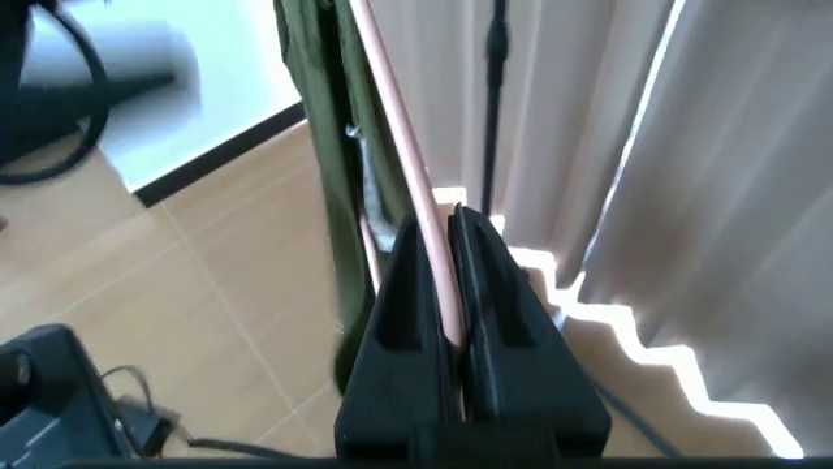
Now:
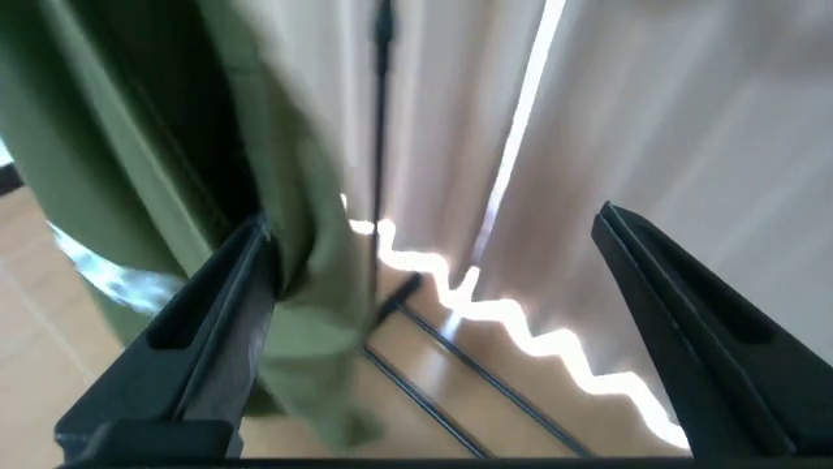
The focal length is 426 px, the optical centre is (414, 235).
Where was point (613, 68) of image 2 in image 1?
[740, 78]
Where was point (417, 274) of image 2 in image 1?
[527, 269]
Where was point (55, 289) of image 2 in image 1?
[225, 258]
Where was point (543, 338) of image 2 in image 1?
[657, 349]
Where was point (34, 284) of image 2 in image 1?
[212, 252]
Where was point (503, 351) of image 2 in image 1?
[608, 354]
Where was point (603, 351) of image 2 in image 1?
[725, 371]
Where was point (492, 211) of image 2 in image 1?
[603, 216]
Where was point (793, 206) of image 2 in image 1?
out of view
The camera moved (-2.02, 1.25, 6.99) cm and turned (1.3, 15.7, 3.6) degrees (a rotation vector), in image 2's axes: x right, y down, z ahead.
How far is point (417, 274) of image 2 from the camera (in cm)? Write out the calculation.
In image 1: (527, 269)
Lens distortion: small
Without the rotation = (527, 269) rotated by (-1.3, -15.7, -3.6) degrees = (410, 274)
Disparity in x = 410 - 417 = -7 px, too small to triangulate
Depth: about 113.5 cm
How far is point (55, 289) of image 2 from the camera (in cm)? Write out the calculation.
In image 1: (225, 258)
Lens distortion: small
Without the rotation = (225, 258) rotated by (-1.3, -15.7, -3.6) degrees = (63, 291)
Disparity in x = 63 - 55 = 8 px, too small to triangulate
Depth: about 115.7 cm
